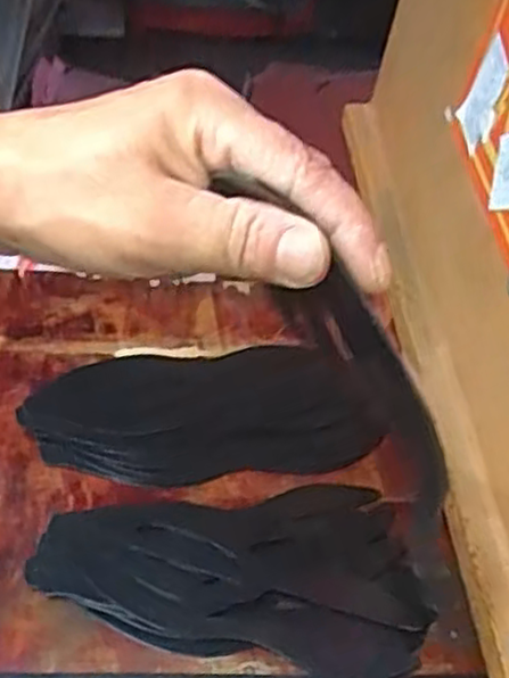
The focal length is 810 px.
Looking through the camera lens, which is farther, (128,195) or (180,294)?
(180,294)

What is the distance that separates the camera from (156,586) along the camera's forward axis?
586 mm

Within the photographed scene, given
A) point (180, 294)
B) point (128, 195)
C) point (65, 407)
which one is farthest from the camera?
point (180, 294)

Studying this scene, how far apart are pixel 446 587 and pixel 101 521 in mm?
280

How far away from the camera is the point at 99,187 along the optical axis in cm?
28.1

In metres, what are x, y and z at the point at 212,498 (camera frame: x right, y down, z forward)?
(-0.036, 0.137, 0.674)

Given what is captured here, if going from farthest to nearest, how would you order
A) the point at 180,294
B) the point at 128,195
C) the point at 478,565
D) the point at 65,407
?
the point at 180,294, the point at 65,407, the point at 478,565, the point at 128,195

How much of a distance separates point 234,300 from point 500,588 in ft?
1.415

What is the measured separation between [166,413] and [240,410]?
0.220ft

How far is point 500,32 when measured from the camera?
2.127 ft

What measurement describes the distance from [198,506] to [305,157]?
16.59 inches

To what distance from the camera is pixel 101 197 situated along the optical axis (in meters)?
0.281

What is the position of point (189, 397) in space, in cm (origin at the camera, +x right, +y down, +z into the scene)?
(-5.9, 5.4, 72.8)

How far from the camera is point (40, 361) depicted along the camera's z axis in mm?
771

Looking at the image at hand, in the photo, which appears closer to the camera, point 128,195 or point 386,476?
point 128,195

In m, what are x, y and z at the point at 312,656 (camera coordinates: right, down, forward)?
(0.044, 0.234, 0.568)

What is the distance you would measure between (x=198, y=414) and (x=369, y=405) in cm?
15.9

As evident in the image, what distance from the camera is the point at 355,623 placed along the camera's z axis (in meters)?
0.590

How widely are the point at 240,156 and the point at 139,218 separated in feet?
0.128

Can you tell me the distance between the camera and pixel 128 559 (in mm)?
597

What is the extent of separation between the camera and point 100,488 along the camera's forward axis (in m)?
0.668

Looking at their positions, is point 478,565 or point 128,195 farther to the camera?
point 478,565

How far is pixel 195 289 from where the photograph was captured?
0.872 metres
